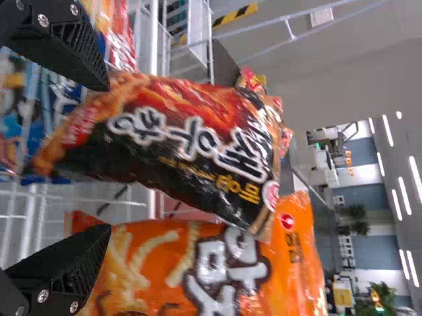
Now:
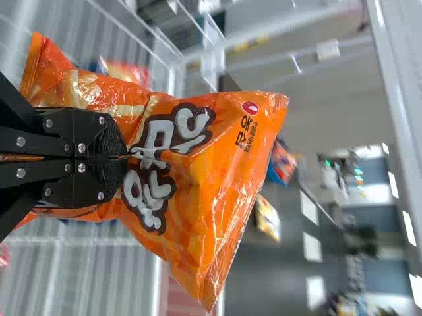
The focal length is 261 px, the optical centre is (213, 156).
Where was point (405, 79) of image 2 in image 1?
out of view
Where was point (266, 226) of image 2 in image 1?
hidden
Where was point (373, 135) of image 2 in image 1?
[369, 104]
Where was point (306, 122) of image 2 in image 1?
[300, 93]
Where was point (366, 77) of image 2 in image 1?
[363, 39]
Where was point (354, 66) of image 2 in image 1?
[349, 28]
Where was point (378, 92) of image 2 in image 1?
[375, 55]
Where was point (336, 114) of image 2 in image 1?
[331, 82]
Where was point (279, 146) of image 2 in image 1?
hidden
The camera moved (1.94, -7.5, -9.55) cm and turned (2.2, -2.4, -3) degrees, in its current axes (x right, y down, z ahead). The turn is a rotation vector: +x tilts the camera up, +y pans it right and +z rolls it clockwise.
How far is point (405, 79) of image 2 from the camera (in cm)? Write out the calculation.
Match in image 1: out of view, so can't triangulate
Depth by eye ≈ 30.1 cm
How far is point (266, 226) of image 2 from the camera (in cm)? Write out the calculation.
Match in image 1: hidden, so can't triangulate
Depth by eye ≈ 122.6 cm
